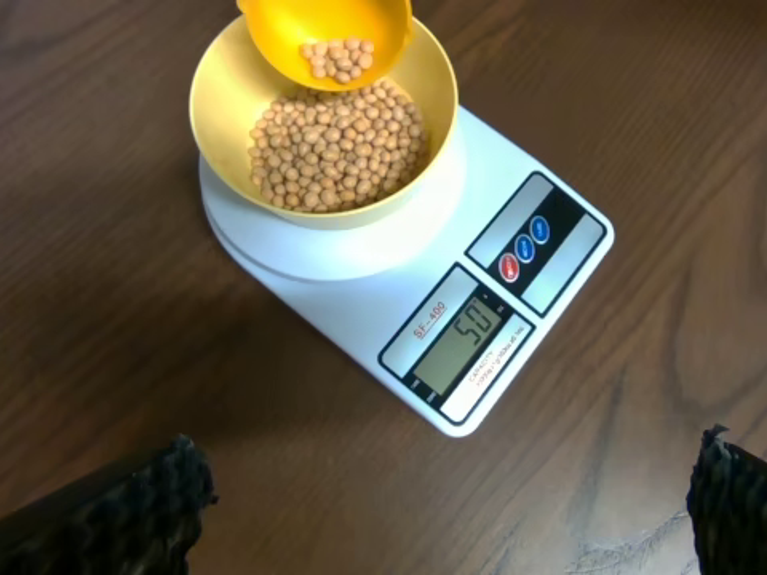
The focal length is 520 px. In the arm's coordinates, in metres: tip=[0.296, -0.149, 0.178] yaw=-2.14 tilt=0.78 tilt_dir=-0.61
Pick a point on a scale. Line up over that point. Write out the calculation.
Scale: at (358, 301)
Where the gripper would land: (435, 467)
Offset right in the image: about -0.041 m
Offset up in the image: about 0.082 m
Image right, in the arm's axes = (cos(yaw), sin(yaw)) = (cos(-2.14), sin(-2.14)) = (-0.539, -0.842)
Image up, in the arm's axes = (-sin(yaw), cos(yaw)) = (0.842, -0.539)
Move = offset right * image right + offset up * image up = -0.041 * (-0.539, -0.842) + 0.082 * (0.842, -0.539) = (0.091, -0.010) m
Goal = tip + move = (0.296, -0.149) + (0.091, -0.010) = (0.387, -0.159) m
Length of the move = sqrt(0.091^2 + (-0.010)^2) = 0.092 m
Lined up to begin with (within 0.02 m)? 0.092 >= 0.02, so no
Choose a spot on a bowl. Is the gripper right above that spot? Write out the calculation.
Bowl: at (438, 117)
Where the gripper would land: (435, 467)
Offset right in the image: about -0.003 m
Offset up in the image: about 0.163 m
Image right, in the arm's axes = (cos(yaw), sin(yaw)) = (cos(-2.14), sin(-2.14)) = (-0.539, -0.842)
Image up, in the arm's axes = (-sin(yaw), cos(yaw)) = (0.842, -0.539)
Move = offset right * image right + offset up * image up = -0.003 * (-0.539, -0.842) + 0.163 * (0.842, -0.539) = (0.139, -0.085) m
Goal = tip + move = (0.296, -0.149) + (0.139, -0.085) = (0.435, -0.234) m
Length of the move = sqrt(0.139^2 + (-0.085)^2) = 0.163 m
Lined up (within 0.02 m)? 0.163 >= 0.02, so no
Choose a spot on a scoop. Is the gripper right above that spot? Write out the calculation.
Scoop: at (323, 39)
Where the gripper would land: (435, 467)
Offset right in the image: about -0.062 m
Offset up in the image: about 0.204 m
Image right, in the arm's axes = (cos(yaw), sin(yaw)) = (cos(-2.14), sin(-2.14)) = (-0.539, -0.842)
Image up, in the arm's axes = (-sin(yaw), cos(yaw)) = (0.842, -0.539)
Move = offset right * image right + offset up * image up = -0.062 * (-0.539, -0.842) + 0.204 * (0.842, -0.539) = (0.205, -0.058) m
Goal = tip + move = (0.296, -0.149) + (0.205, -0.058) = (0.501, -0.207) m
Length of the move = sqrt(0.205^2 + (-0.058)^2) = 0.213 m
Lined up (within 0.02 m)? 0.213 >= 0.02, so no
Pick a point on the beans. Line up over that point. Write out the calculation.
Beans: at (331, 152)
Where the gripper would land: (435, 467)
Offset right in the image: about -0.056 m
Offset up in the image: about 0.148 m
Image right, in the arm's axes = (cos(yaw), sin(yaw)) = (cos(-2.14), sin(-2.14)) = (-0.539, -0.842)
Image up, in the arm's axes = (-sin(yaw), cos(yaw)) = (0.842, -0.539)
Move = offset right * image right + offset up * image up = -0.056 * (-0.539, -0.842) + 0.148 * (0.842, -0.539) = (0.155, -0.033) m
Goal = tip + move = (0.296, -0.149) + (0.155, -0.033) = (0.451, -0.182) m
Length of the move = sqrt(0.155^2 + (-0.033)^2) = 0.158 m
Lined up to begin with (within 0.02 m)? 0.158 >= 0.02, so no
